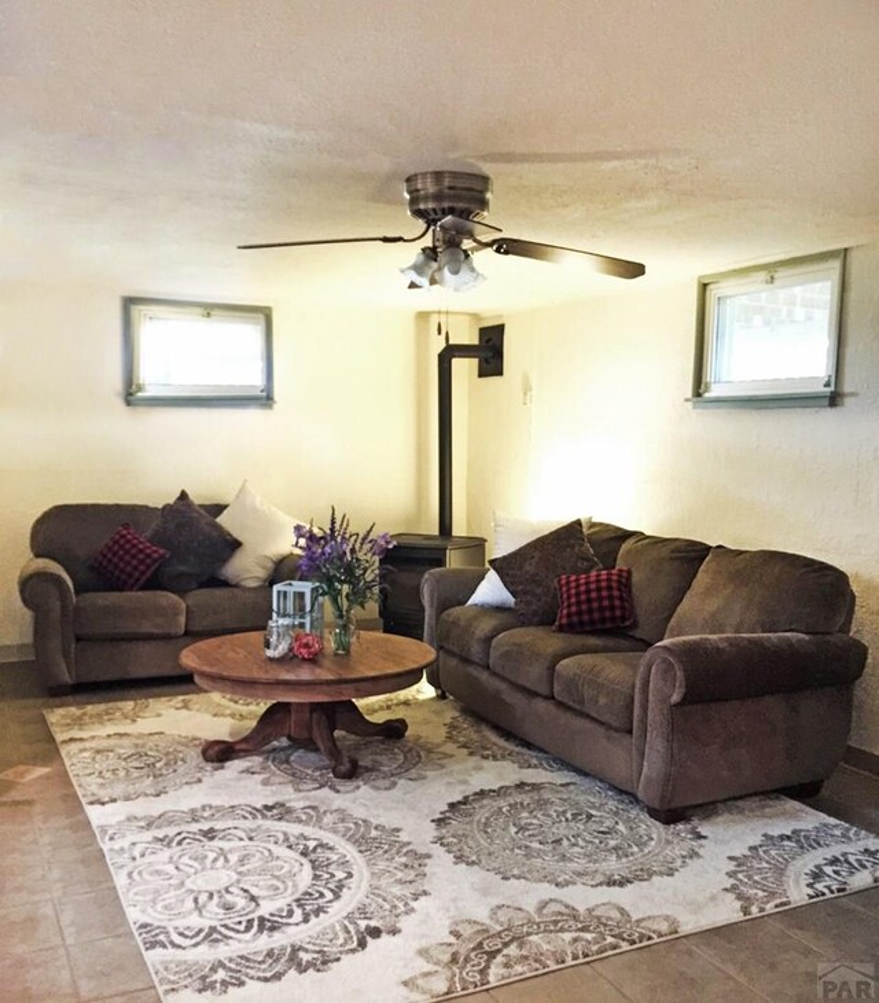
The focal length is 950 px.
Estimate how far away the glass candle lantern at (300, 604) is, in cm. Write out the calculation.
Edges: (297, 580), (297, 630)
True span ≈ 20.8 cm
Span in pixels = 630 − 580 = 50 px
Distance from the camera = focal length × true span ÷ span in pixels = 950 × 20.8 ÷ 50 = 395.2 cm
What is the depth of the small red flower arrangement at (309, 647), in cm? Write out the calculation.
Edges: (292, 646), (323, 645)
True span ≈ 13.0 cm
Span in pixels = √((323 − 292)² + (646 − 645)²) = 31 px
Distance from the camera = focal length × true span ÷ span in pixels = 950 × 13.0 ÷ 31 = 398.4 cm
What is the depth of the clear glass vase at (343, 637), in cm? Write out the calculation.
Edges: (345, 614), (343, 656)
True span ≈ 17.7 cm
Span in pixels = √((345 − 343)² + (656 − 614)²) = 42 px
Distance from the camera = focal length × true span ÷ span in pixels = 950 × 17.7 ÷ 42 = 400.4 cm
